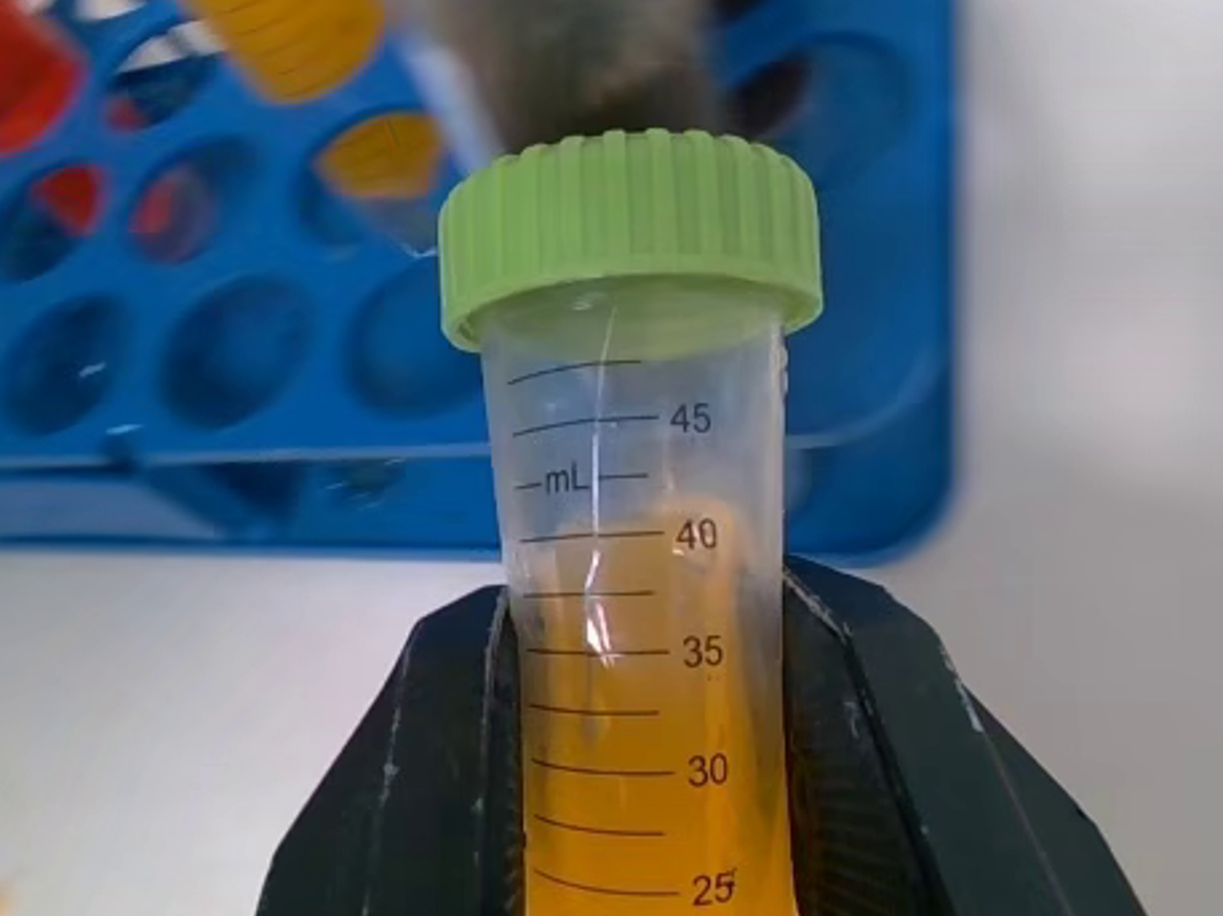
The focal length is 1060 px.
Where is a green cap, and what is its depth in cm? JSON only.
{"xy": [652, 204], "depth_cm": 8.1}
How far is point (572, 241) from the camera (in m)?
0.082
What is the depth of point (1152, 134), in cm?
17.3
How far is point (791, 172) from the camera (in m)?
0.088
